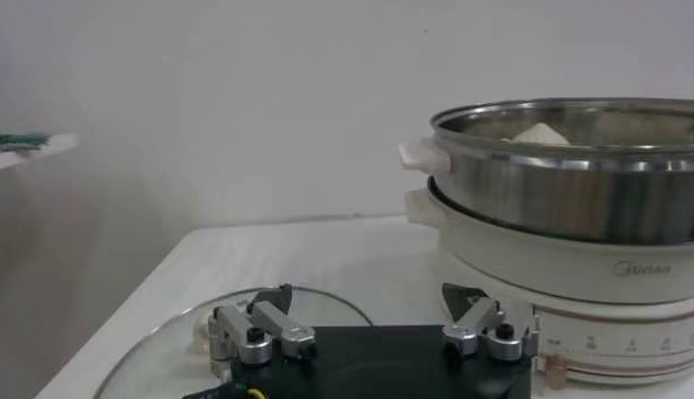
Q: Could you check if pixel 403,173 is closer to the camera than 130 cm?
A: Yes
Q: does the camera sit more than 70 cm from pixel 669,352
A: No
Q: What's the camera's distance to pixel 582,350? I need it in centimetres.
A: ~31.1 cm
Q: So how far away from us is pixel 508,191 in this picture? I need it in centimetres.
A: ~30.6 cm
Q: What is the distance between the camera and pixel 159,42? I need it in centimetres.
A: ~63.3 cm
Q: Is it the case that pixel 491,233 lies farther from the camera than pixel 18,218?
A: No
